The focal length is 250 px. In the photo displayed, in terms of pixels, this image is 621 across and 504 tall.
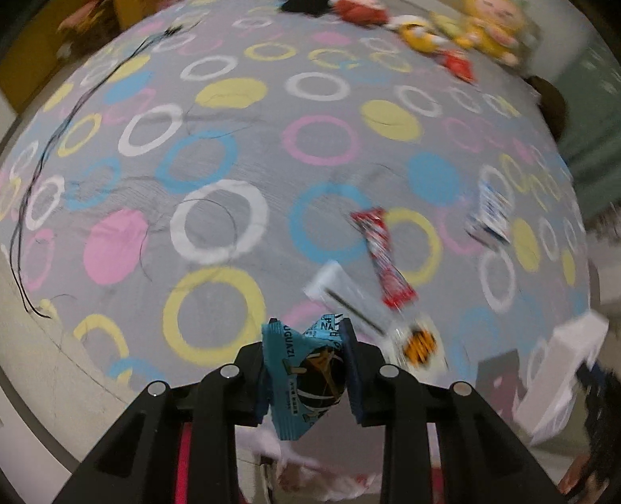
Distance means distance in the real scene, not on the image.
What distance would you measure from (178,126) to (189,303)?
253 mm

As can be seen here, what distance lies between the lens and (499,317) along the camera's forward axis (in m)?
0.28

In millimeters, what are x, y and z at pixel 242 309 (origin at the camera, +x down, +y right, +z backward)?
(56, -67, -232)

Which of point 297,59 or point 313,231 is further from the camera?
point 297,59

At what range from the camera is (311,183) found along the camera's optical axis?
287 mm

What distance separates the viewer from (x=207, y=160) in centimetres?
27.5

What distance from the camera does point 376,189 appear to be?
0.30 metres

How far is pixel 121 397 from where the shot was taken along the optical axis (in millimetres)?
177

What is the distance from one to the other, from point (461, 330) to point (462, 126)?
1.368 ft

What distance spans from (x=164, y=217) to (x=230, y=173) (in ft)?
0.31

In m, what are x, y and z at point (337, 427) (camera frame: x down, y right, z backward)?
(0.186, 0.029, -0.211)

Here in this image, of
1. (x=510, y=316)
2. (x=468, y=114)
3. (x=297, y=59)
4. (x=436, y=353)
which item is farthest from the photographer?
(x=468, y=114)

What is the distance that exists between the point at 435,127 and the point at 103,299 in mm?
582

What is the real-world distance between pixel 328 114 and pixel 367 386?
1.196 ft

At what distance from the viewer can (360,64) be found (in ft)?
1.33

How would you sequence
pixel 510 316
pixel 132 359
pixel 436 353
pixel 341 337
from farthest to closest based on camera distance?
1. pixel 510 316
2. pixel 436 353
3. pixel 132 359
4. pixel 341 337

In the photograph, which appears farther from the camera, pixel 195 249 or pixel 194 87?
pixel 194 87

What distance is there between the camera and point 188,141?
0.28 metres

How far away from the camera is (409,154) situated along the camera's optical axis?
33.6cm

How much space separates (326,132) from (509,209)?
0.37m

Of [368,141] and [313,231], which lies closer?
[313,231]

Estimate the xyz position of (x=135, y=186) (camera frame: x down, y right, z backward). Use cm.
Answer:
(-8.8, -22.5, -25.0)

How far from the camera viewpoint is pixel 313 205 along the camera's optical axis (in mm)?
279
